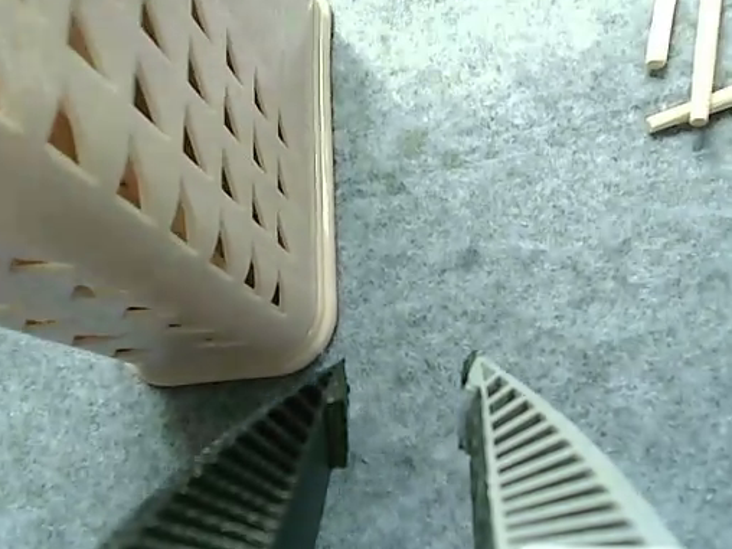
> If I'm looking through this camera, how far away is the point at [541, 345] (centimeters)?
17.7
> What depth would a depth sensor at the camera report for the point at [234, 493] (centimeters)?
9.6
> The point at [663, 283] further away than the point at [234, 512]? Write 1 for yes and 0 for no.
1
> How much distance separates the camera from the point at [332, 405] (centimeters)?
12.3
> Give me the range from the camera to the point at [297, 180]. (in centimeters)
18.8
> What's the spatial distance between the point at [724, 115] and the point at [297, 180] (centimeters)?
12.2
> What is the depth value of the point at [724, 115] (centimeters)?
18.2
